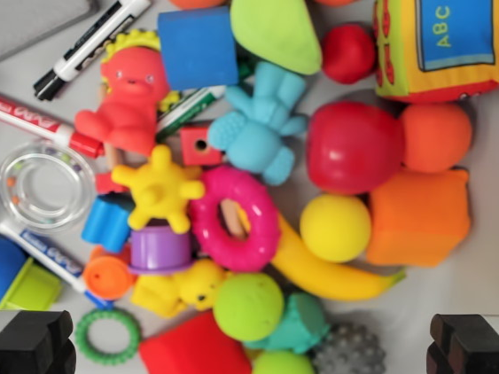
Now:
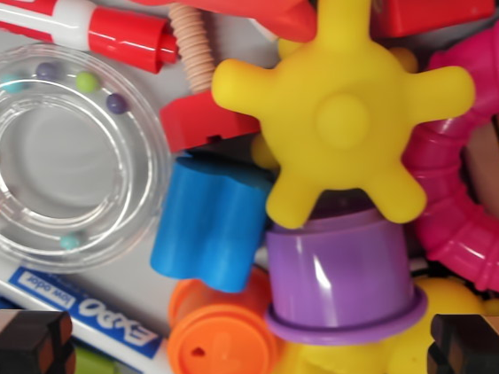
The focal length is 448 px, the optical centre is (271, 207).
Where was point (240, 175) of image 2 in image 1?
[124, 205]
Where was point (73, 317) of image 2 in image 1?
[44, 256]
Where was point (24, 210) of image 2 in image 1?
[30, 205]
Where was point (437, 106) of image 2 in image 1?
[190, 194]
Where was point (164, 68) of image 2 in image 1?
[99, 157]
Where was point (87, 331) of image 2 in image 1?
[49, 263]
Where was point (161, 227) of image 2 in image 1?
[88, 221]
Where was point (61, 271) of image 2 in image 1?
[42, 233]
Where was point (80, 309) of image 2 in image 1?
[48, 252]
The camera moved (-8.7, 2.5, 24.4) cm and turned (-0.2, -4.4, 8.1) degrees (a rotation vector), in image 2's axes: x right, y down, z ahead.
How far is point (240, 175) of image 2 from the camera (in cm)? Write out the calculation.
Same point in image 1: (124, 205)
Lens distortion: small
Without the rotation = (124, 205) rotated by (0.2, 4.4, -8.1) degrees = (162, 221)
Parallax in x = 162 - 240 = -78 px
Pixels from centre = 162 - 271 = -109 px
Depth = (focal length * move right - pixels from centre * move ahead) / parallax = (448 * (-8.7) - (-109) * 24.4) / (-78) = (-3897.6 - (-2659.6)) / (-78) = -1238 / (-78) = 15.9 cm
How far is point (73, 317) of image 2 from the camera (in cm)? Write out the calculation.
Same point in image 1: (44, 256)
Lens distortion: small
Without the rotation = (44, 256) rotated by (0.2, 4.4, -8.1) degrees = (94, 281)
Parallax in y = 281 - 317 = -36 px
Pixels from centre = 281 - 207 = 74 px
Depth = (focal length * move down - pixels from centre * move ahead) / parallax = (448 * 2.5 - 74 * 24.4) / (-36) = (1120 - 1805.6) / (-36) = -685.6 / (-36) = 19.0 cm
